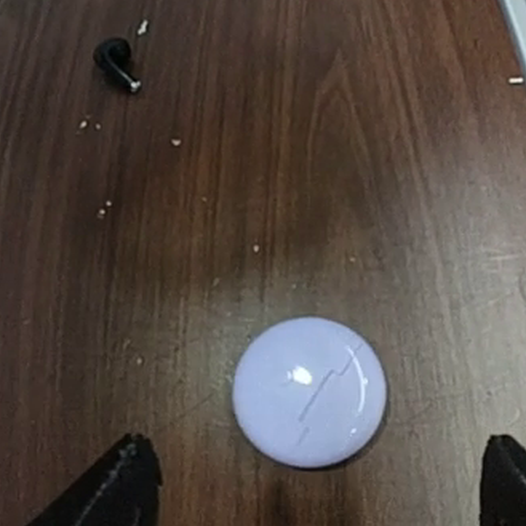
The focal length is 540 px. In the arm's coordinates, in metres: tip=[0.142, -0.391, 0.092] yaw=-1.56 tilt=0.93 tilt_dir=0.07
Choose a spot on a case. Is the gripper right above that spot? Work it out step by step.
Case: at (309, 392)
Going straight down, the gripper lands at: (336, 463)
Gap right in the image ≈ -0.008 m
Gap up in the image ≈ 0.022 m
Image right, in the arm's axes = (cos(yaw), sin(yaw)) = (cos(-1.56), sin(-1.56)) = (0.011, -1.000)
Image up, in the arm's axes = (-sin(yaw), cos(yaw)) = (1.000, 0.011)
Move = gap right * image right + gap up * image up = -0.008 * (0.011, -1.000) + 0.022 * (1.000, 0.011) = (0.022, 0.008) m
Goal = tip + move = (0.142, -0.391) + (0.022, 0.008) = (0.164, -0.383) m
Distance to move = sqrt(0.022^2 + 0.008^2) = 0.023 m
Lined up (within 0.02 m)? 0.023 >= 0.02, so no
